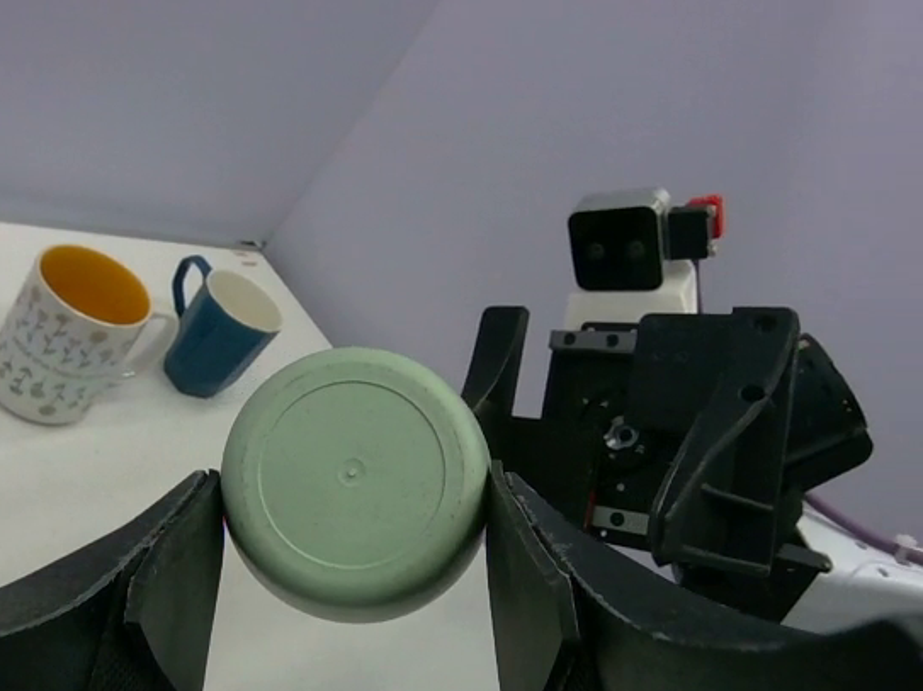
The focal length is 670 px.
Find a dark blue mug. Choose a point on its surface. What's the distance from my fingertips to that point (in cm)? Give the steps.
Where the fingertips would meet: at (353, 522), depth ≈ 14.8 cm
Dark blue mug: at (230, 321), depth ≈ 58.9 cm
Ahead = object depth - fingertip depth = 58.9 - 14.8 = 44.1 cm
Right of the fingertips ≈ -13.4 cm
Down from the fingertips ≈ -10.5 cm
Total distance = sqrt(ahead^2 + right^2 + down^2) = sqrt(44.1^2 + (-13.4)^2 + (-10.5)^2) = 47.3 cm
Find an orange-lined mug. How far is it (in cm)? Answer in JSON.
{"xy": [56, 326], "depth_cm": 45.6}
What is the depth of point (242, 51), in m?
0.696
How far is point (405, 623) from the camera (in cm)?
63.7
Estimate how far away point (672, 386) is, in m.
0.263
